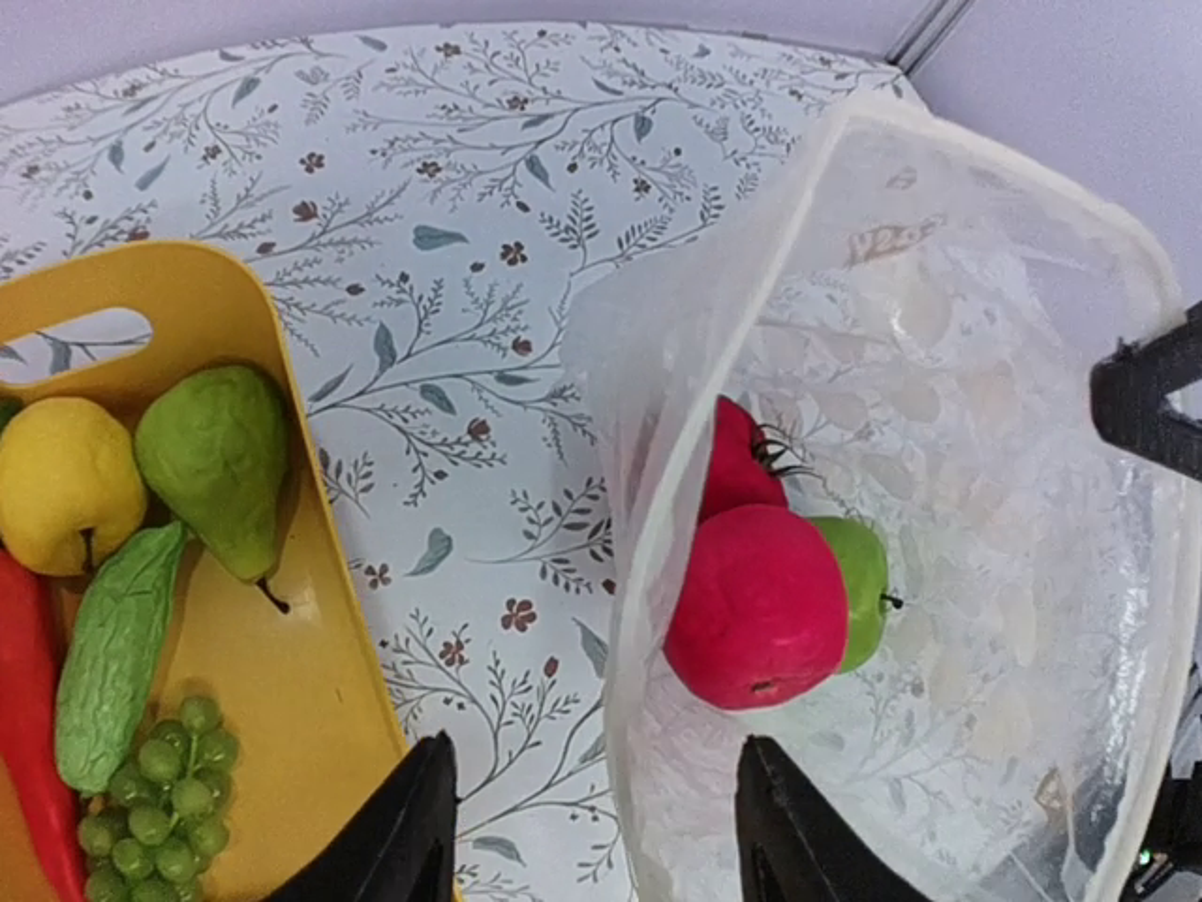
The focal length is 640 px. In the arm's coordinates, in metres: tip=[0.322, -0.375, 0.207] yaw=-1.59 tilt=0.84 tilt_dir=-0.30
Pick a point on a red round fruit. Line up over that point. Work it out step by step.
Red round fruit: pixel (757, 630)
Going straight down, the gripper lands at: (472, 700)
Gap right in the image ~ 0.083 m
Gap up in the image ~ 0.027 m
Image right, in the arm's axes = (cos(yaw), sin(yaw)) = (cos(-1.59), sin(-1.59)) = (-0.019, -1.000)
Image up, in the arm's axes = (-sin(yaw), cos(yaw)) = (1.000, -0.019)
Move = gap right * image right + gap up * image up = 0.083 * (-0.019, -1.000) + 0.027 * (1.000, -0.019) = (0.025, -0.084) m
Target = tip + move = (0.322, -0.375) + (0.025, -0.084) = (0.347, -0.459) m
Distance to move = sqrt(0.025**2 + (-0.084)**2) = 0.088 m
Lined up before the move (within 0.02 m)? 0.088 >= 0.02, so no
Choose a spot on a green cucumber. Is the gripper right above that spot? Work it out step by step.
Green cucumber: pixel (106, 681)
Going straight down, the gripper lands at: (472, 700)
Gap right in the image ~ -0.160 m
Gap up in the image ~ -0.007 m, after correcting for the viewing angle (in raw pixels, the point is above the landing spot)
Image right, in the arm's axes = (cos(yaw), sin(yaw)) = (cos(-1.59), sin(-1.59)) = (-0.019, -1.000)
Image up, in the arm's axes = (-sin(yaw), cos(yaw)) = (1.000, -0.019)
Move = gap right * image right + gap up * image up = -0.160 * (-0.019, -1.000) + (-0.007) * (1.000, -0.019) = (-0.004, 0.160) m
Target = tip + move = (0.322, -0.375) + (-0.004, 0.160) = (0.318, -0.215) m
Distance to move = sqrt((-0.004)**2 + 0.160**2) = 0.160 m
Lined up (within 0.02 m)? 0.160 >= 0.02, so no
